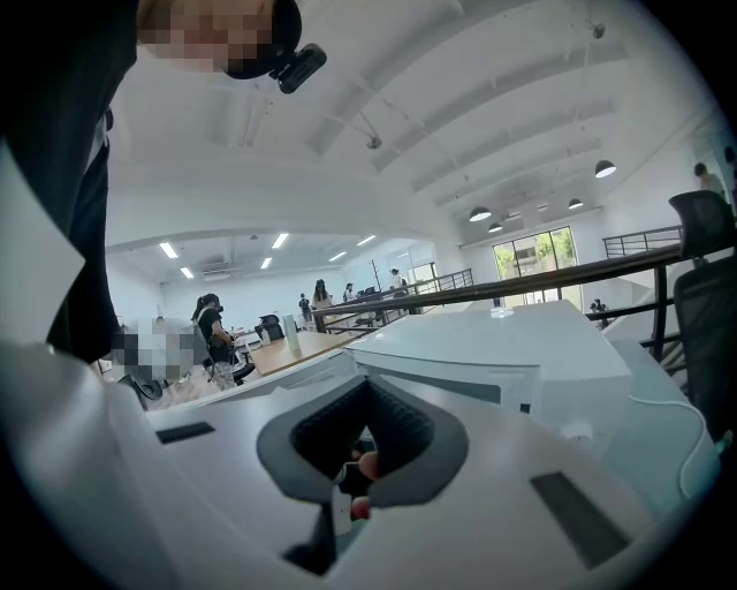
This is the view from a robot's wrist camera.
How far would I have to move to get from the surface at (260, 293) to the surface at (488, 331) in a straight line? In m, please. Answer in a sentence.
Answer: In the real scene, the surface at (260, 293) and the surface at (488, 331) are separated by 5.41 metres, point to point.
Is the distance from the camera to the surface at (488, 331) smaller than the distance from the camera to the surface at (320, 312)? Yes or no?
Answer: yes
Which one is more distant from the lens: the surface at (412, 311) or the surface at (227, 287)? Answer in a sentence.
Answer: For the surface at (412, 311) versus the surface at (227, 287), the deeper object is the surface at (227, 287).
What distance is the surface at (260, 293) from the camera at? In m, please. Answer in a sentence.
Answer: In this image, the depth of the surface at (260, 293) is roughly 4.53 metres.
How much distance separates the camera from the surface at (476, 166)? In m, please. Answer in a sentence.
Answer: From the lens, the surface at (476, 166) is about 3.50 metres away.
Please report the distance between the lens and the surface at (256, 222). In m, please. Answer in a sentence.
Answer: The distance from the camera to the surface at (256, 222) comes out to 1.90 metres.
